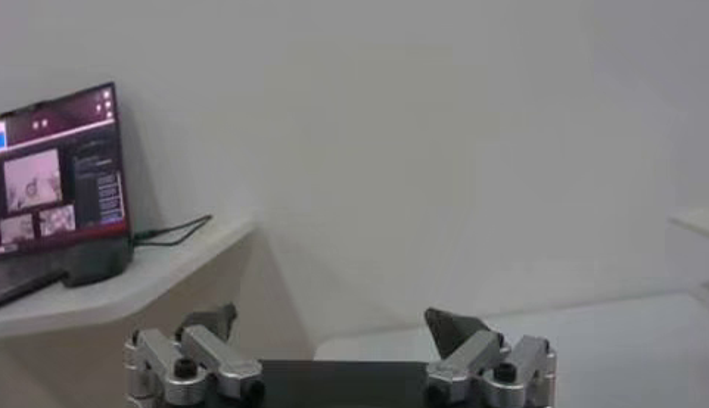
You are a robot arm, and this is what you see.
From where this photo was taken, how far away is the laptop at [39, 174] in centimetres? No need to be exact.
74 cm.
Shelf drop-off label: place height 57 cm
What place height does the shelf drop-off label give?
57 cm
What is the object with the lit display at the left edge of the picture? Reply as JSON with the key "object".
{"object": "screen"}
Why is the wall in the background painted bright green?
It isn't green; it's whitish grey.
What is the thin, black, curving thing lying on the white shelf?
It is a cable.
